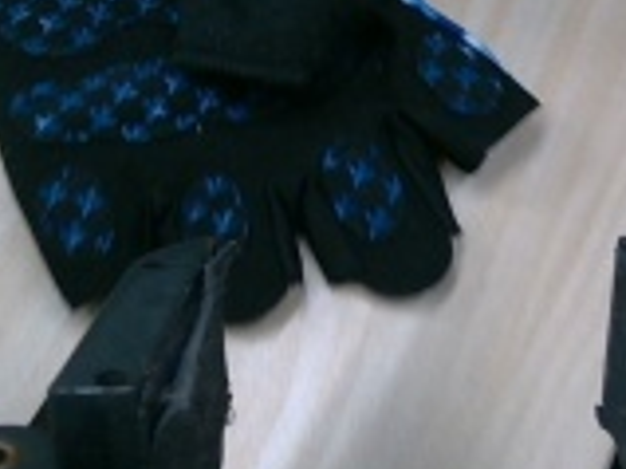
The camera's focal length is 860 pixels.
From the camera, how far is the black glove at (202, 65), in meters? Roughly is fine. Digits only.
0.16
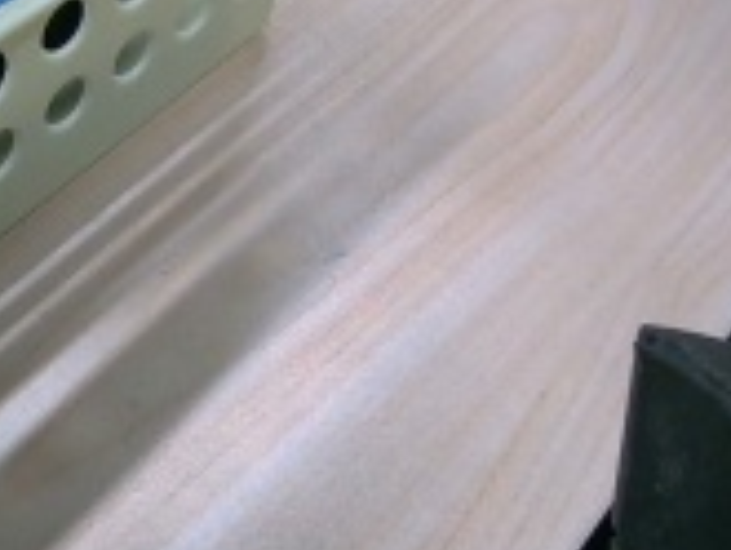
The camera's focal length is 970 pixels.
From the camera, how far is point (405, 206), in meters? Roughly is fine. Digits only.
0.18
